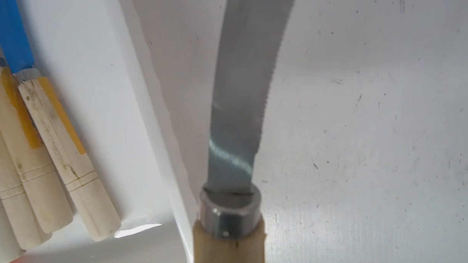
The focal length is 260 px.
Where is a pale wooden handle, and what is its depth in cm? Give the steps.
Pixel: (84, 185)
Edge pixels: (29, 80), (109, 235)
Span in the image = sqrt((109 - 29)^2 + (235 - 80)^2) = 174 px
Actual span ≈ 13.0 cm
Depth = focal length * actual span / span in the image = 260 * 13.0 / 174 = 19.4 cm
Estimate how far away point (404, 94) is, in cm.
19.2
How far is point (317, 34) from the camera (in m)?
0.191
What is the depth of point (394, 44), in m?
0.187
